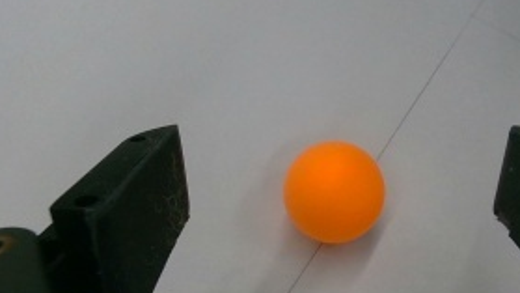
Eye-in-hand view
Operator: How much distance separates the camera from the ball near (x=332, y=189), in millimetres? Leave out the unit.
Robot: 146
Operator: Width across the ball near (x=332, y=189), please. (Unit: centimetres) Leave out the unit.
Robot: 3.8
